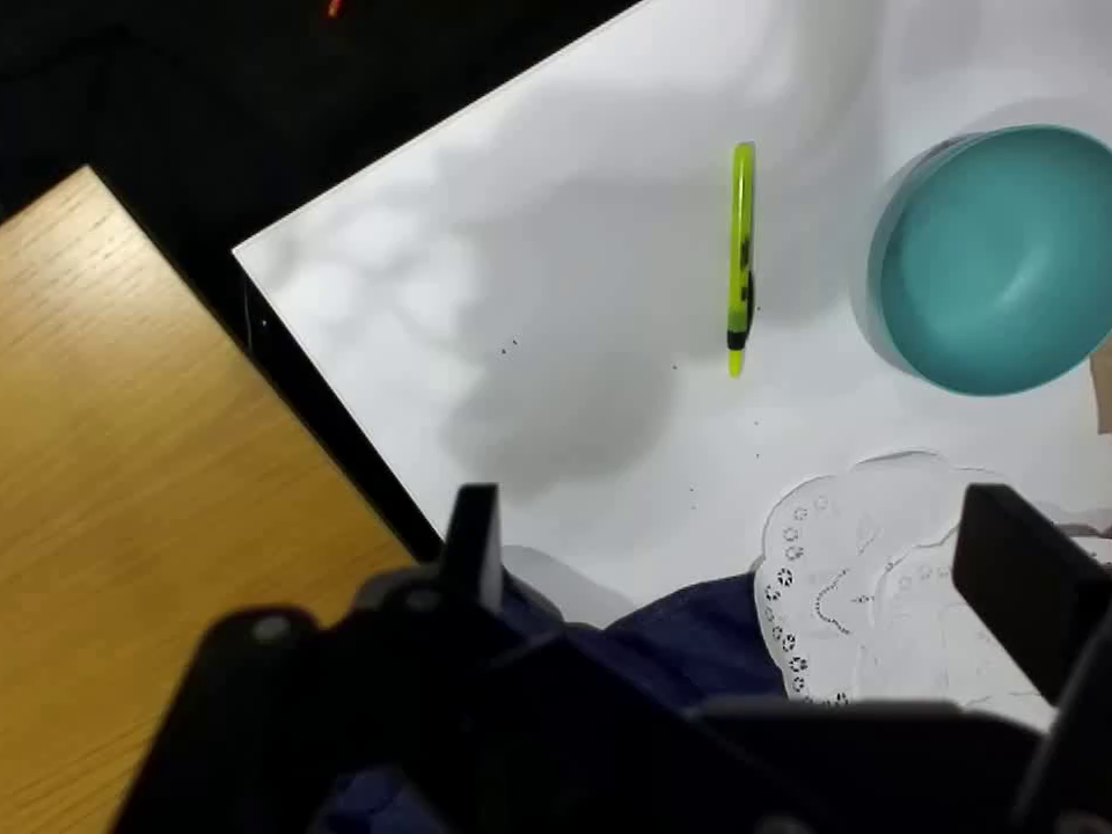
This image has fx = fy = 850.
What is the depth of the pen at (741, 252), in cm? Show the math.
True span ~ 15.5 cm
Edge pixels: (737, 375), (746, 143)
Span in the image = sqrt((746 - 737)**2 + (375 - 143)**2) = 232 px
Depth = focal length * true span / span in the image = 850 * 15.5 / 232 = 56.8 cm
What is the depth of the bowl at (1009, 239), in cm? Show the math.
True span ~ 16.7 cm
Edge pixels: (1008, 129), (1008, 393)
Span in the image = 393 - 129 = 264 px
Depth = focal length * true span / span in the image = 850 * 16.7 / 264 = 53.8 cm
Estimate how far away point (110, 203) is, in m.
0.528
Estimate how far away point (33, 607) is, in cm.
62.5
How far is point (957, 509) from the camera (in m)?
0.653
